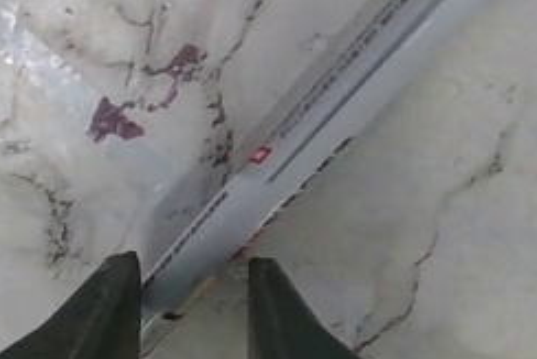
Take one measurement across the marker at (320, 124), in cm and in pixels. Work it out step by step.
True size ≈ 1.3 cm
Edge pixels: (289, 94), (342, 146)
Apparent size = sqrt((342 - 289)^2 + (146 - 94)^2) = 74 px
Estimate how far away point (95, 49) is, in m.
0.147
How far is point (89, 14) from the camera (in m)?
0.145
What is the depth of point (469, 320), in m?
0.157
